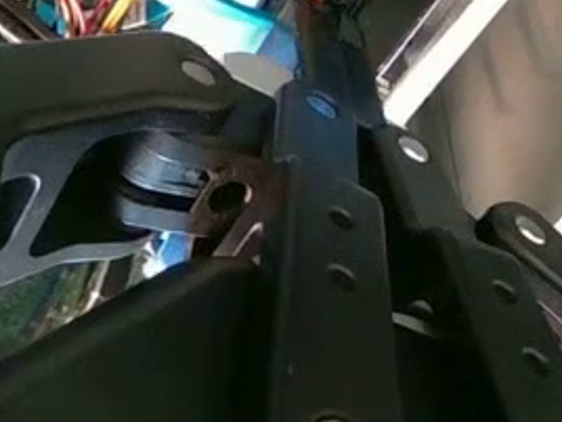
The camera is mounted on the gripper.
<question>the surface at <229, 129> further than 9 centimeters from cam</question>
<answer>yes</answer>
<question>distance from camera to the surface at <36, 116> in centimetres?</question>
<answer>From the lens, the surface at <36, 116> is about 9.2 centimeters away.</answer>
<question>Give me the depth of the surface at <548, 154>. Use centimetres.</question>
<answer>The surface at <548, 154> is at a depth of 23.5 centimeters.</answer>
<question>Work out how far the surface at <38, 412> is from the camera's viewpoint. Use centimetres.</question>
<answer>The depth at the surface at <38, 412> is 6.7 centimeters.</answer>
<question>Let me know the depth of the surface at <313, 59>. Use centimetres.</question>
<answer>Seen from the camera, the surface at <313, 59> lies at a depth of 13.8 centimeters.</answer>
<question>How do the surface at <61, 118> and the surface at <374, 93> compare, which is closer to the camera?</question>
<answer>Of the surface at <61, 118> and the surface at <374, 93>, the one in front from the camera's view is the surface at <61, 118>.</answer>
<question>What's the spatial distance between the surface at <61, 118> and the surface at <548, 154> in centimetres?</question>
<answer>The estimated distance from the surface at <548, 154> to the surface at <61, 118> is 17.3 centimeters.</answer>
<question>If you stretched a string from the surface at <313, 59> straight to the surface at <38, 412>, how long would it be in centimetres?</question>
<answer>The segment joining the surface at <313, 59> and the surface at <38, 412> has a length of 8.5 centimeters.</answer>
